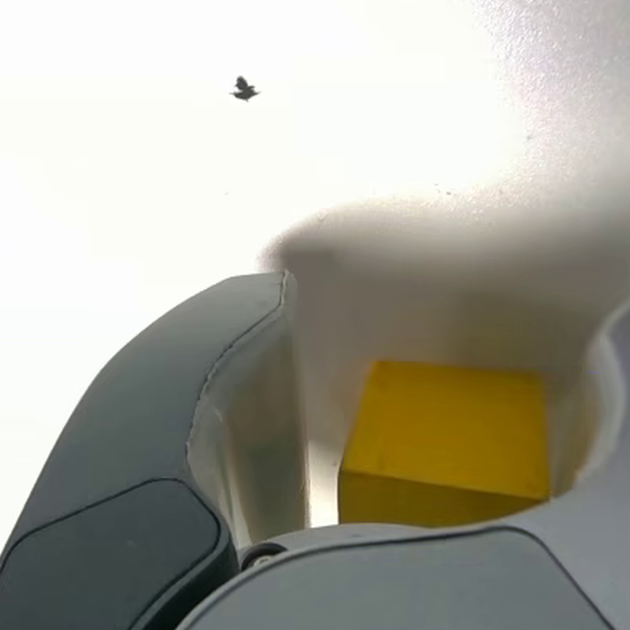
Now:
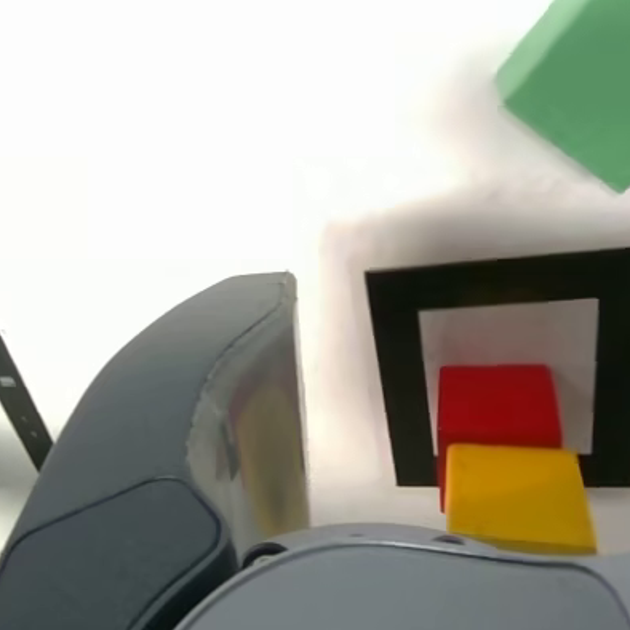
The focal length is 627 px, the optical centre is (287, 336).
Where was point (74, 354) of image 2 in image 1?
out of view
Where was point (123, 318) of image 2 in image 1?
out of view
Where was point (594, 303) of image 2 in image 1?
out of view
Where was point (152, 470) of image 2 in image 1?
on the gripper
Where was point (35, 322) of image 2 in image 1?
out of view
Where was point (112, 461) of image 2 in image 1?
on the gripper
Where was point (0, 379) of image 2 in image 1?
out of view
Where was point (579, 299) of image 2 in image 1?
out of view
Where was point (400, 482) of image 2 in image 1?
out of view
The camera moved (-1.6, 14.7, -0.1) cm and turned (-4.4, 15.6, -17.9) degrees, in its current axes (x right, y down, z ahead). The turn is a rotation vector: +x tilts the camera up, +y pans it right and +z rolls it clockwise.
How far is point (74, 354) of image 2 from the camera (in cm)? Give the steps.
Same point in image 1: out of view, so can't triangulate
Estimated depth ~ 28.2 cm
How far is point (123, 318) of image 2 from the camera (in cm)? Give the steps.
Same point in image 1: out of view, so can't triangulate
Estimated depth ~ 26.5 cm
